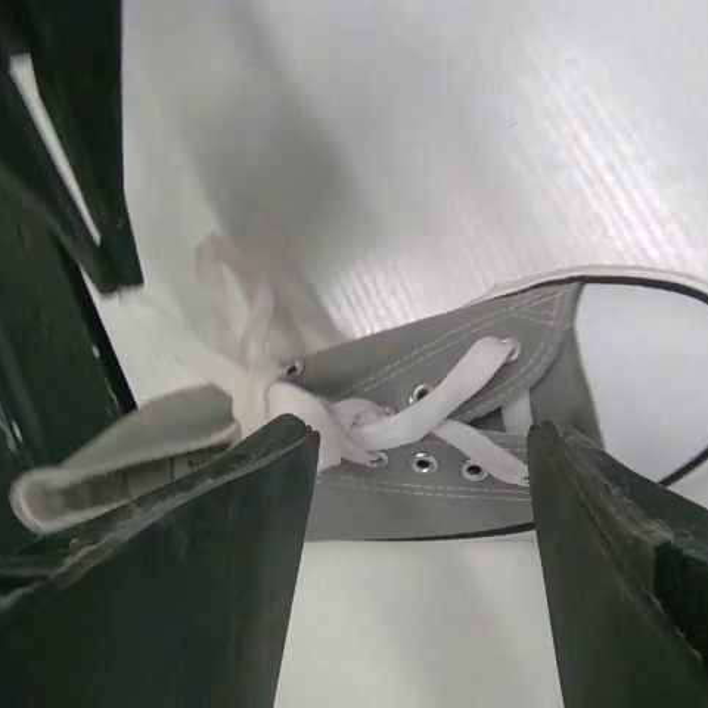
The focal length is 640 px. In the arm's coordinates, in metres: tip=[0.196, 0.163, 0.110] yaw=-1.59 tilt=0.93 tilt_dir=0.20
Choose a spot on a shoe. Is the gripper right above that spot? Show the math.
Shoe: pixel (606, 350)
Spot straight below the gripper: (465, 415)
Error right in the image ≈ 0.043 m
Error up in the image ≈ 0.021 m
Image right, in the arm's axes = (cos(yaw), sin(yaw)) = (cos(-1.59), sin(-1.59)) = (-0.019, -1.000)
Image up, in the arm's axes = (-sin(yaw), cos(yaw)) = (1.000, -0.019)
Move = error right × image right + error up × image up = 0.043 × (-0.019, -1.000) + 0.021 × (1.000, -0.019) = (0.020, -0.043) m
New position = tip + move = (0.196, 0.163) + (0.020, -0.043) = (0.216, 0.120) m
Length of the move = √(0.020² + (-0.043)²) = 0.047 m
Lined up (within 0.02 m)? 0.047 ≥ 0.02, so no
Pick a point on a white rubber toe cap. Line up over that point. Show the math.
White rubber toe cap: pixel (663, 353)
Spot straight below the gripper: (465, 415)
Error right in the image ≈ 0.060 m
Error up in the image ≈ 0.020 m
Image right, in the arm's axes = (cos(yaw), sin(yaw)) = (cos(-1.59), sin(-1.59)) = (-0.019, -1.000)
Image up, in the arm's axes = (-sin(yaw), cos(yaw)) = (1.000, -0.019)
Move = error right × image right + error up × image up = 0.060 × (-0.019, -1.000) + 0.020 × (1.000, -0.019) = (0.019, -0.060) m
New position = tip + move = (0.196, 0.163) + (0.019, -0.060) = (0.215, 0.103) m
Length of the move = √(0.019² + (-0.060)²) = 0.063 m
Lined up already (within 0.02 m)? 0.063 ≥ 0.02, so no
